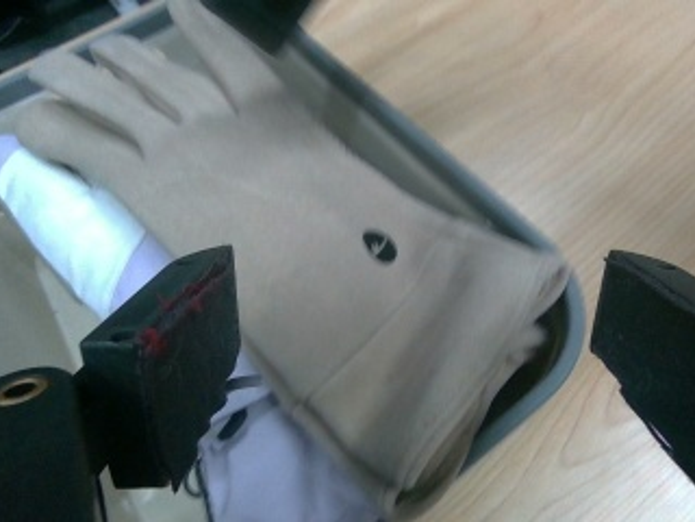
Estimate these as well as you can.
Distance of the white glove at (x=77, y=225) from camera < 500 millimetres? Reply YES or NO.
YES
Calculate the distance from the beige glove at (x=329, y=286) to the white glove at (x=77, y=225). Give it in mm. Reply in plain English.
Around 105 millimetres, point to point.
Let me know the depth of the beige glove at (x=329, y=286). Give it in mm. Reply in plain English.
Depth: 161 millimetres.
